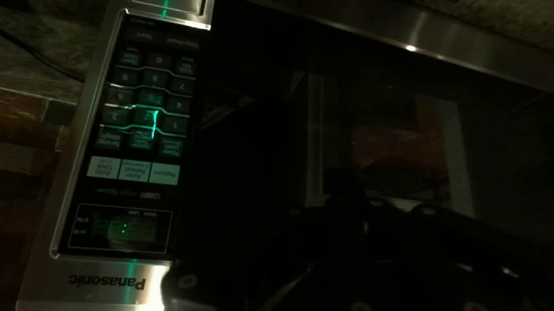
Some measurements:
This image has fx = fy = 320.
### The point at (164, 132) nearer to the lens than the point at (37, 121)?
Yes

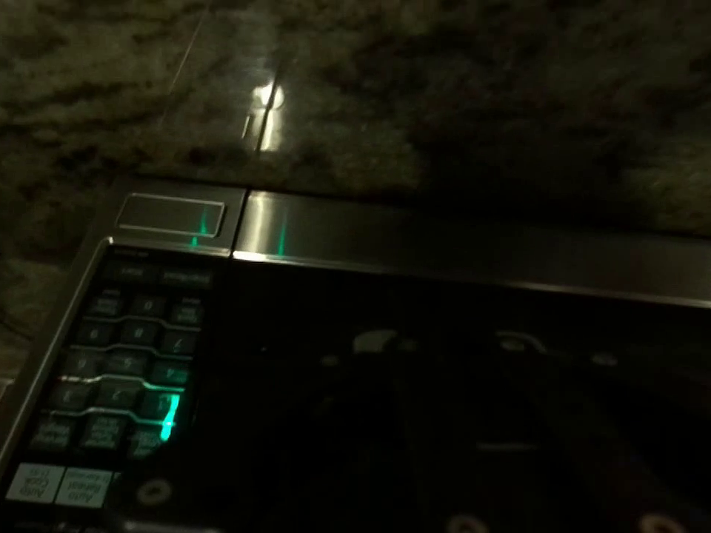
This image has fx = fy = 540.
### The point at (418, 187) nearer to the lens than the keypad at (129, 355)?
No

